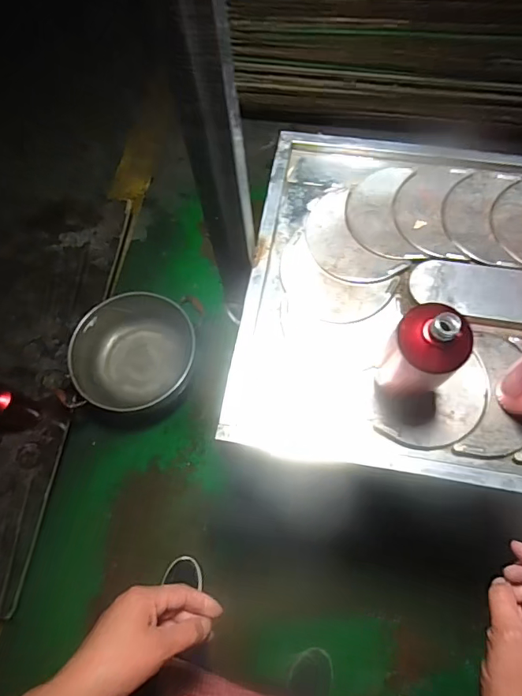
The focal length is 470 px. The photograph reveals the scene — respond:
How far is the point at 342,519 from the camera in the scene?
129.7 cm

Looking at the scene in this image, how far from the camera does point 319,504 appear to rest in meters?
1.311

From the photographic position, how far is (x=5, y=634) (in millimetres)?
1111

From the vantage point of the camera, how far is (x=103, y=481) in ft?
4.251

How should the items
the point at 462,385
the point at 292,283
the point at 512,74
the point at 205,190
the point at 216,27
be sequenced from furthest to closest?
the point at 512,74
the point at 292,283
the point at 462,385
the point at 205,190
the point at 216,27

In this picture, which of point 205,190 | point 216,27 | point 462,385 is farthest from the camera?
point 462,385

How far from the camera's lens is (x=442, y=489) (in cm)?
128.4

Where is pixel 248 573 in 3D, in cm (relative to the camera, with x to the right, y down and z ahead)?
(-3.3, 61.2, 128.4)

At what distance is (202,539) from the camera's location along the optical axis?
4.095 feet

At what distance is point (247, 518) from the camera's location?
4.240 ft

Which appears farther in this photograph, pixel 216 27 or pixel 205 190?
pixel 205 190

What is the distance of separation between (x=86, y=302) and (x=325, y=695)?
118.0 cm

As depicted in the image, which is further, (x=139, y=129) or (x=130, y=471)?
(x=139, y=129)

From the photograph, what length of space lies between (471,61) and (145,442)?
1.551 meters

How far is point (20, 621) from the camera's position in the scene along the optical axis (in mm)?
1140

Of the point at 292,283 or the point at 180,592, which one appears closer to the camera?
the point at 180,592

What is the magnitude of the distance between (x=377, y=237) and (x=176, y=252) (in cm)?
92.1

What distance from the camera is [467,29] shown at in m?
1.390

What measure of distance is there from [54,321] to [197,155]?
97.8cm

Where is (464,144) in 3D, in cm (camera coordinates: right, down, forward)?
(71.7, -71.7, 166.3)

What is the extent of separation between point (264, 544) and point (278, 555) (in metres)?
0.050

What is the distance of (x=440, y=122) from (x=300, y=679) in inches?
66.72

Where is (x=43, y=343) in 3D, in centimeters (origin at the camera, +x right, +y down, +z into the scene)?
(-60.7, -1.2, 132.1)
